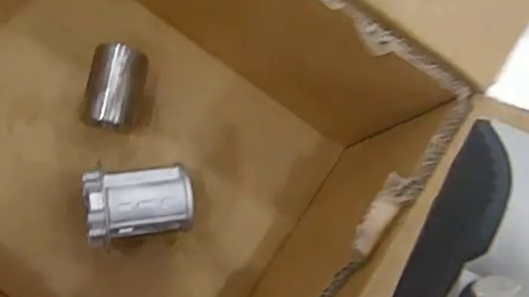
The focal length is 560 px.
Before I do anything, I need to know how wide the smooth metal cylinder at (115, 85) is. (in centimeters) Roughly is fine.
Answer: 4 cm
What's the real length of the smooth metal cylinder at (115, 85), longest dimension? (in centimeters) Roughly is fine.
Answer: 6 cm
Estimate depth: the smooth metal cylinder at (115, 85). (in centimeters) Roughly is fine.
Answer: 36 cm
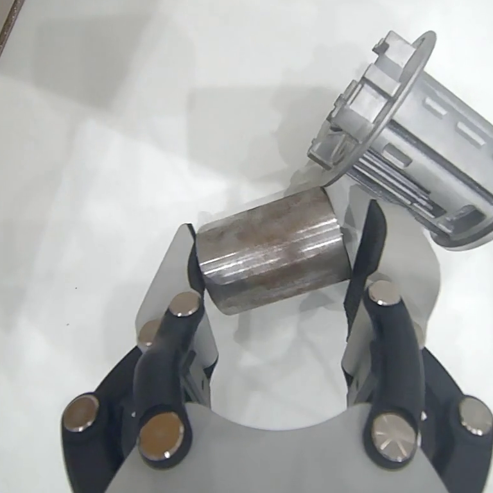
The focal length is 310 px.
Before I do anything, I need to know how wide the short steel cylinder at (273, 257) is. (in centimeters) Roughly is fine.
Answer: 5 cm
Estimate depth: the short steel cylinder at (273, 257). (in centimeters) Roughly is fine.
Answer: 10 cm
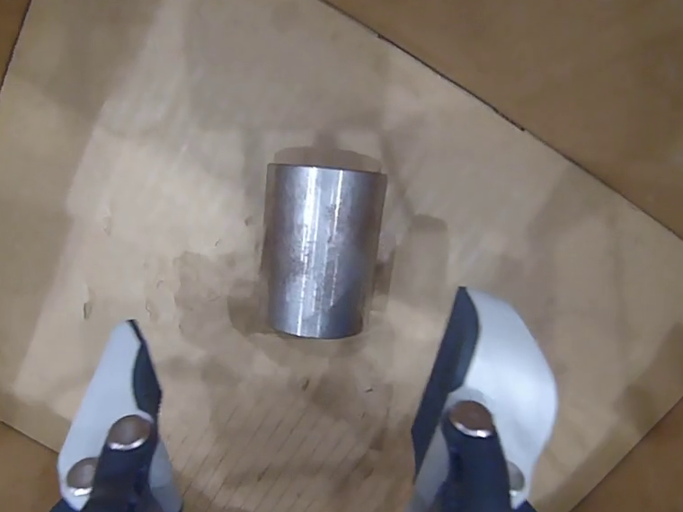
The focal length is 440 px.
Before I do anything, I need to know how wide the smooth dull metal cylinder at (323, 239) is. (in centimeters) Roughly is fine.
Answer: 4 cm
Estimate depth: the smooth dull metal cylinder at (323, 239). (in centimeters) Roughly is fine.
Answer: 13 cm
